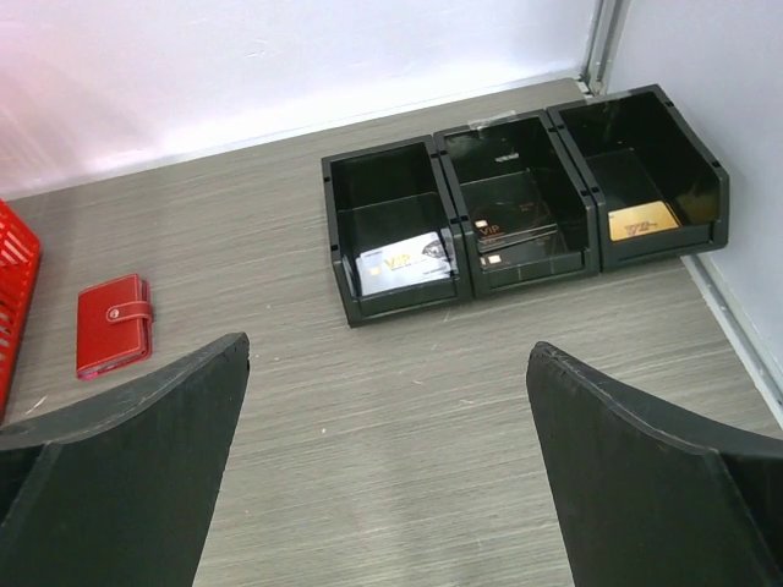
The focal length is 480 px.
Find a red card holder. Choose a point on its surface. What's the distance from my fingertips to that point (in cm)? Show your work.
Where the fingertips would meet: pixel (384, 351), depth ≈ 14.9 cm
Red card holder: pixel (115, 311), depth ≈ 50.4 cm
Forward = object depth − fingertip depth = 50.4 − 14.9 = 35.5 cm
Right of the fingertips ≈ -29.2 cm
Down from the fingertips ≈ 0.1 cm
Distance = √(forward² + right² + down²) = √(35.5² + (-29.2)² + 0.1²) = 46.0 cm
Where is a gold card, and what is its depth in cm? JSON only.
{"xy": [638, 220], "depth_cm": 47.3}
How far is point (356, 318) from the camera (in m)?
0.456
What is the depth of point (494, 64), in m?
0.636
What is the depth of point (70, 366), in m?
0.502
